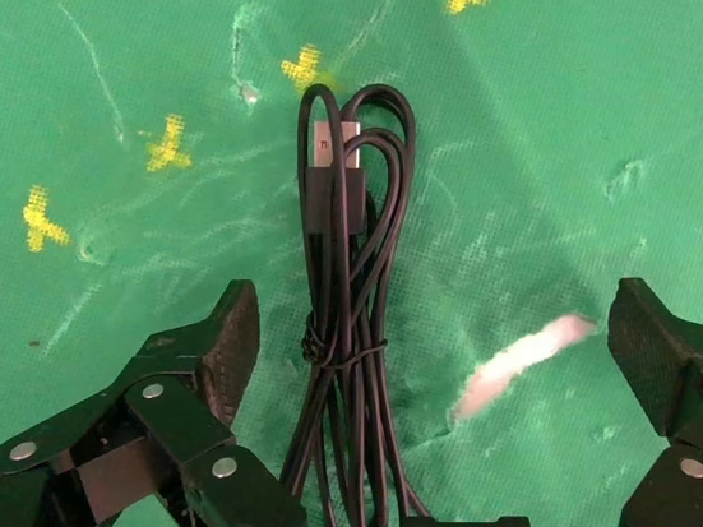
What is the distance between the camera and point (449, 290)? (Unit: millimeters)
166 mm.
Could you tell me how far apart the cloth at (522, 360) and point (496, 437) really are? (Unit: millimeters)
24 mm.
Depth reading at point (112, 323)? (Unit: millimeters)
169 mm.
